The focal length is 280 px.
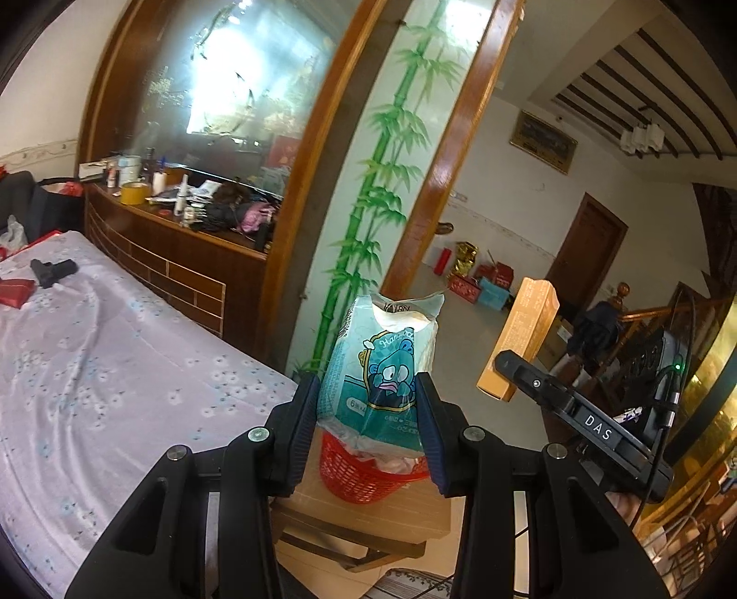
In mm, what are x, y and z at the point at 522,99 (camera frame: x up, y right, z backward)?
(2803, 2104, -2610)

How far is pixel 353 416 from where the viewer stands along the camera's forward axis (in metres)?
0.119

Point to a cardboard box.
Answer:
[519, 338]

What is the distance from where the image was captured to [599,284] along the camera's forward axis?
334.5 cm

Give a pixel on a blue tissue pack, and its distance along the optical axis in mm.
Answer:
[383, 367], 130 mm

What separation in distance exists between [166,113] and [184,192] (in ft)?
1.554

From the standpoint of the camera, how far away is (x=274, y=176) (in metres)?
0.663

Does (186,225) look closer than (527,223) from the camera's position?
Yes

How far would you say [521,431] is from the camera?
5.547ft

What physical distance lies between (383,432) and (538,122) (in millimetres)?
4528

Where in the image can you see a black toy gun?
[52,270]

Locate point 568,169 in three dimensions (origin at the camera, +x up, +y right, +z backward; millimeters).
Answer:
(1977, 2911, -2951)

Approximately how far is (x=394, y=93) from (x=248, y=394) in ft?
2.195

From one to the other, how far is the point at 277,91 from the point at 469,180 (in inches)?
141.25

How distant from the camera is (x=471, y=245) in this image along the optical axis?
369.8 cm

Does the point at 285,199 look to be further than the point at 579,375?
No

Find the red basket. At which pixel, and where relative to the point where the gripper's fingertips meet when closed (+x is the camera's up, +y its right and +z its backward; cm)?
(363, 479), offset (-20.3, -0.4, -20.7)

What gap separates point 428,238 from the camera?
493mm

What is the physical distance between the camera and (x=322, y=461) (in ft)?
1.373

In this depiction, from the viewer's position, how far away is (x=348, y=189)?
630 mm

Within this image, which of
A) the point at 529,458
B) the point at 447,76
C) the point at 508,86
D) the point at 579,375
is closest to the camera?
the point at 529,458

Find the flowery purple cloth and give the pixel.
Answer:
[92,367]

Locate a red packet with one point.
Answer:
(15, 291)
